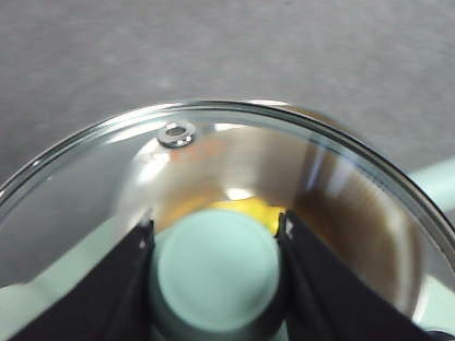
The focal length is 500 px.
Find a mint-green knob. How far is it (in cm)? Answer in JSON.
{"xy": [214, 265], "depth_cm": 10.3}
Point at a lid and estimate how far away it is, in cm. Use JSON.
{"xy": [166, 163], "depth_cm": 16.6}
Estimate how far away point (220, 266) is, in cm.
10.3
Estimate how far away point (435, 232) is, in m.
0.154
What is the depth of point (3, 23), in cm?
50.2
